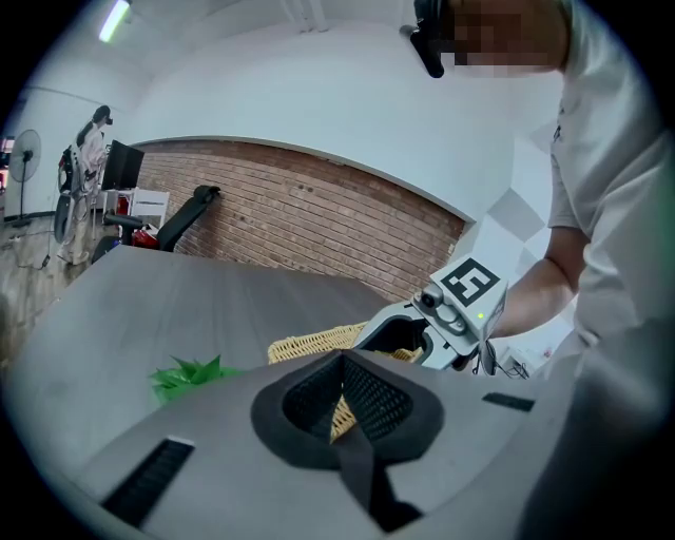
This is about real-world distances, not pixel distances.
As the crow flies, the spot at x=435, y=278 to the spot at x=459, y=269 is 3.3 cm.
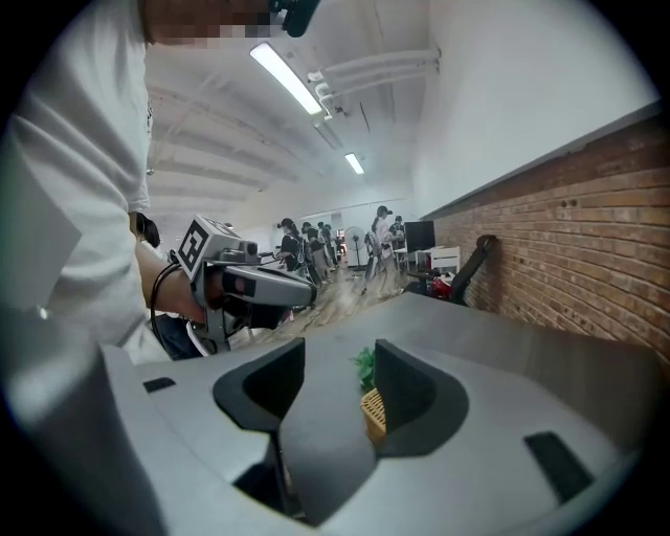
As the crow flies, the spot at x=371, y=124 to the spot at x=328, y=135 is 92.0 cm.
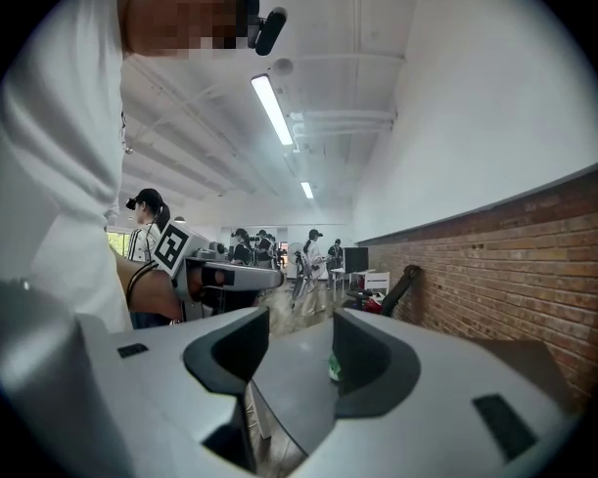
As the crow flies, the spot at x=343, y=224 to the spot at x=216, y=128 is 449.4 cm.
